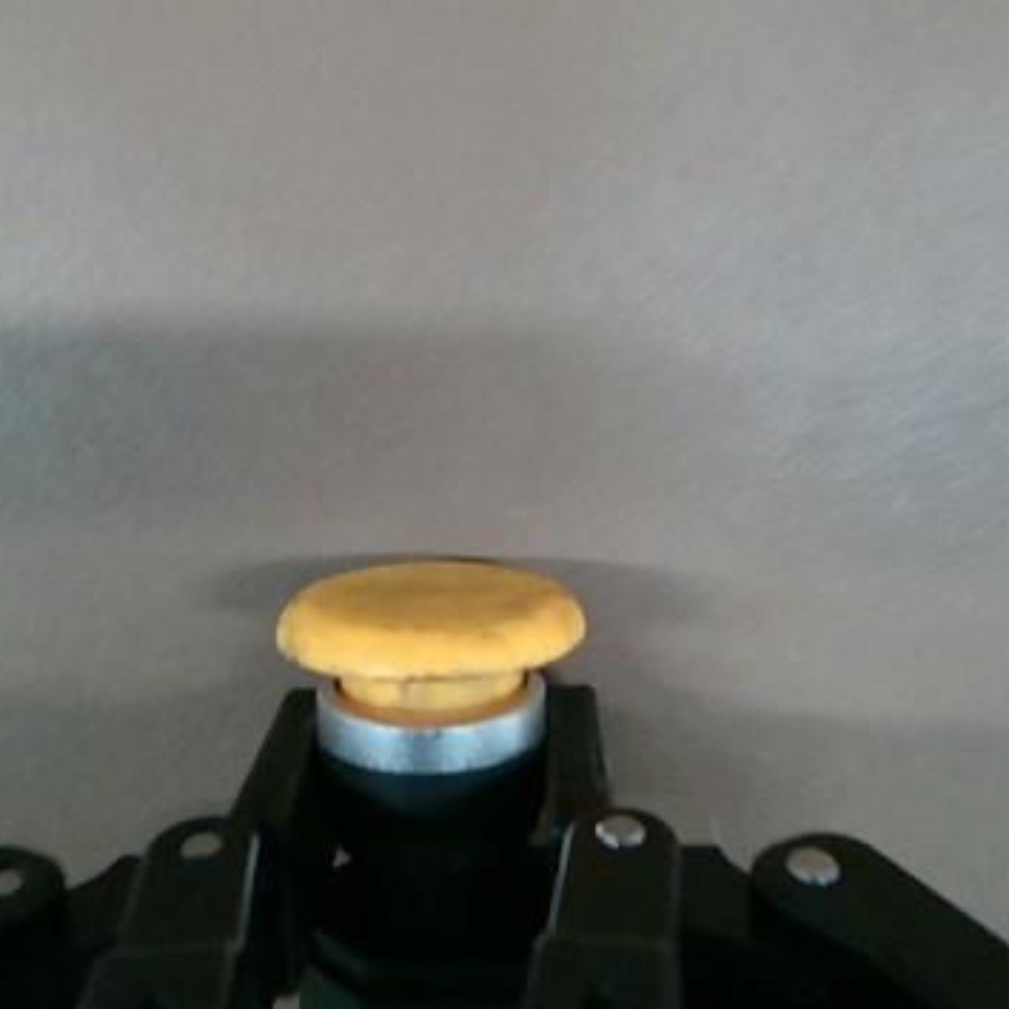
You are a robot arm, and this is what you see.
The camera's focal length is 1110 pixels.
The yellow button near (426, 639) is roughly four centimetres across.
